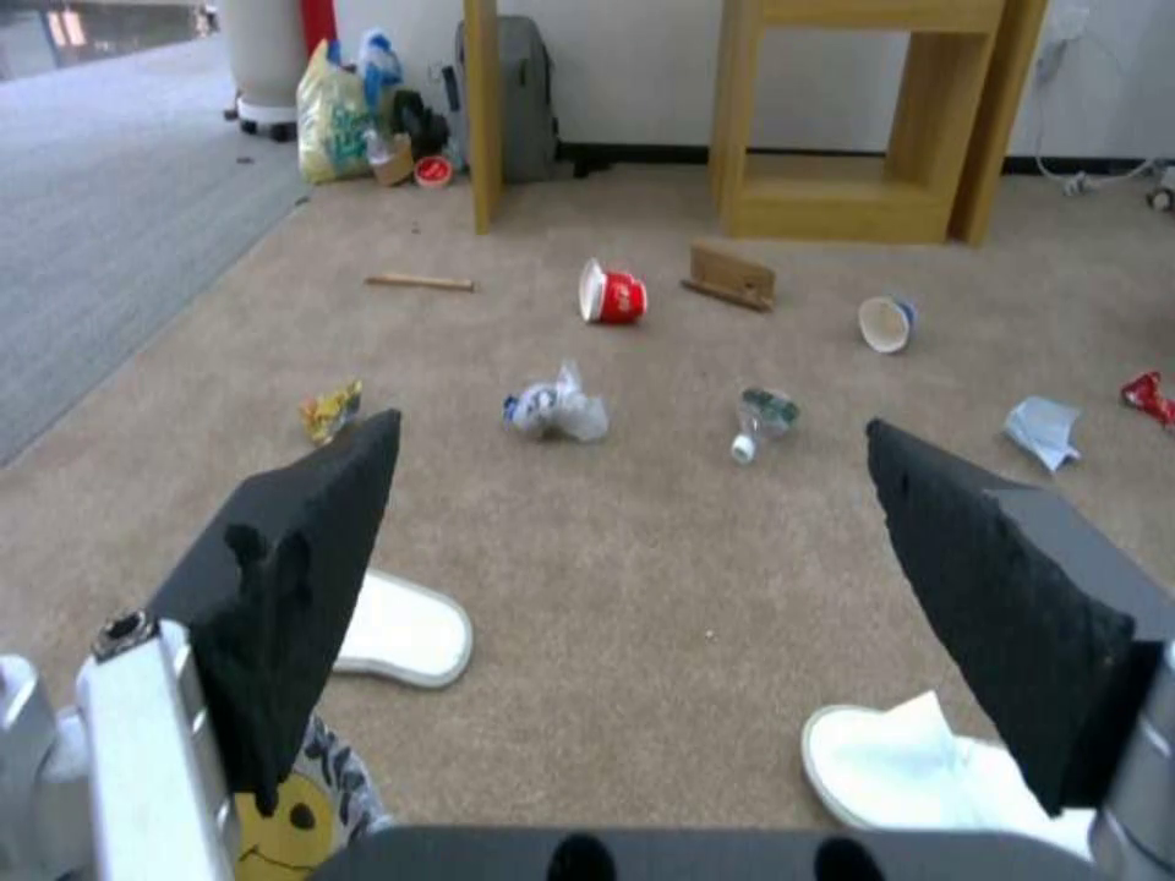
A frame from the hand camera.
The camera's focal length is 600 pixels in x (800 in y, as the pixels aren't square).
1. Quick check: width of the bag at (332, 102)? Answer in metres. Number only.
0.23
2. please estimate depth for the bag at (332, 102)
Answer in metres. Number only.
1.80
3. From the camera, how far is the white slipper at (410, 634)? Answer in metres. Number only.
0.64
